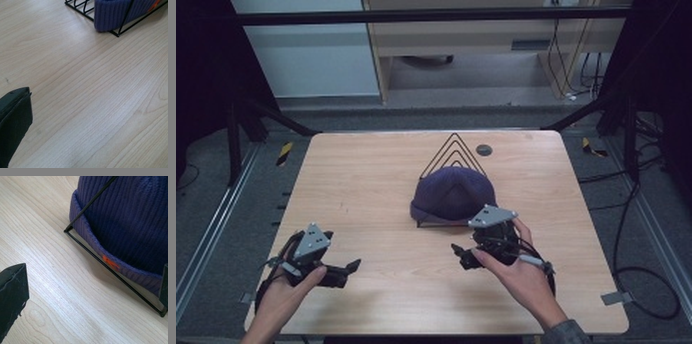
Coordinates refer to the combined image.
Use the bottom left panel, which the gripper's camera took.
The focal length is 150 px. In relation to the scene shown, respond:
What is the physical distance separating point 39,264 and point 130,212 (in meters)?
0.140

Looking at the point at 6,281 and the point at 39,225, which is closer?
the point at 6,281

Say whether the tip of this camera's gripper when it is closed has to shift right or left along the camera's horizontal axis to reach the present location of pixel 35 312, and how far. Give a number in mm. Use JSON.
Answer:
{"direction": "left", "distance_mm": 66}

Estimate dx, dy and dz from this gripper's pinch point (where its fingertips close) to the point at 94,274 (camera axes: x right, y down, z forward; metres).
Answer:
(0.008, 0.013, 0.107)

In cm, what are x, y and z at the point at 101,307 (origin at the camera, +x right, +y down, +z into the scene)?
(2.2, 6.1, 19.6)

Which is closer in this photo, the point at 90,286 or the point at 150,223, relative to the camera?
the point at 150,223

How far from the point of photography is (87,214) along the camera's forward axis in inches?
8.16

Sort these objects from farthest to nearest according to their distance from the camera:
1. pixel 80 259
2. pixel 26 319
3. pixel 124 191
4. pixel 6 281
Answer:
pixel 80 259 > pixel 26 319 > pixel 124 191 > pixel 6 281

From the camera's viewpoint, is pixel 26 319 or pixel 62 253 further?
pixel 62 253

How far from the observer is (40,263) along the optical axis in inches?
8.64

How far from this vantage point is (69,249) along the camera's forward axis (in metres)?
0.238

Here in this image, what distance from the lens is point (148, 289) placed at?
0.199 m

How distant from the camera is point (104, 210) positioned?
185mm

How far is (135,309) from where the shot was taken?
199 millimetres

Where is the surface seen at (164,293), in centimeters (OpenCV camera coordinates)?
(4.5, 1.9, 8.6)

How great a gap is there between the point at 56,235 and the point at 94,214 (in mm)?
80

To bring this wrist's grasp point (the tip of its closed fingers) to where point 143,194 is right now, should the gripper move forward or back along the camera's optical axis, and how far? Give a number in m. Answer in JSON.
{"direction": "forward", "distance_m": 0.024}

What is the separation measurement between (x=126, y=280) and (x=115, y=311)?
50 millimetres

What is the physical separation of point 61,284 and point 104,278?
0.061 metres

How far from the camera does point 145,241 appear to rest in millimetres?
170

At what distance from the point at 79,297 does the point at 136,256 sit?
0.090 meters

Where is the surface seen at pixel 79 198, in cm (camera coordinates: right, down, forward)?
(-0.6, -8.5, 21.0)

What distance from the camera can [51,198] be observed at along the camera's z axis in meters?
0.297

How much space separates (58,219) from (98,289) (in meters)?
0.146

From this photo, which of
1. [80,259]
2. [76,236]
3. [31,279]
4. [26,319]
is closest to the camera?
[26,319]

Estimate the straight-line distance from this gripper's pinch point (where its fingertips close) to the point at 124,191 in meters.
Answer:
0.092

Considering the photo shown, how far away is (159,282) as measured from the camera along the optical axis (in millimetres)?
168
